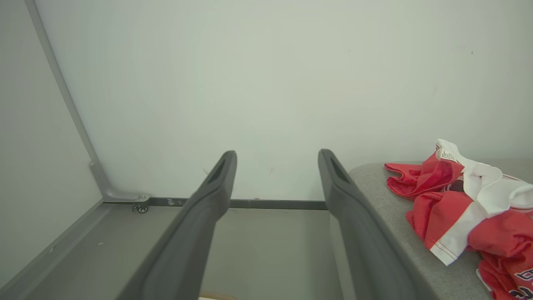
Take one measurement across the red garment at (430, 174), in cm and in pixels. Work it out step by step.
Real span ≈ 13.6 cm
Opposite edges: (387, 184), (463, 167)
Span in pixels = √((463 − 387)² + (184 − 167)²) = 78 px
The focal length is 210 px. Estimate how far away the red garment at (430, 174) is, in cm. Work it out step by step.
Distance = focal length × real span / span in pixels = 210 × 13.6 / 78 = 36.6 cm
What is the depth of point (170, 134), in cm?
81.3
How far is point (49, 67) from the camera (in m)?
0.74
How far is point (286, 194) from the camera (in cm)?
89.8
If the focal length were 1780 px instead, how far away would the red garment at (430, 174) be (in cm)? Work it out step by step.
Distance = focal length × real span / span in pixels = 1780 × 13.6 / 78 = 310.4 cm
